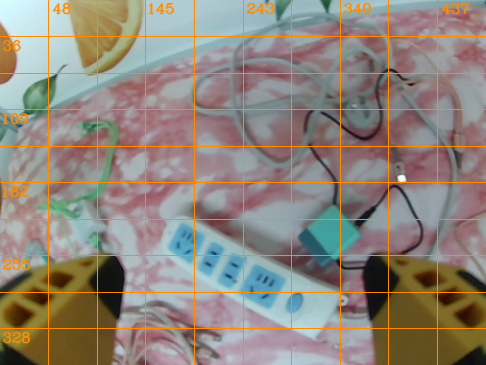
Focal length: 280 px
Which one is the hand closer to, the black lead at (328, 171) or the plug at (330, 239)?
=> the plug
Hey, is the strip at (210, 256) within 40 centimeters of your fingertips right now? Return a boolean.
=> true
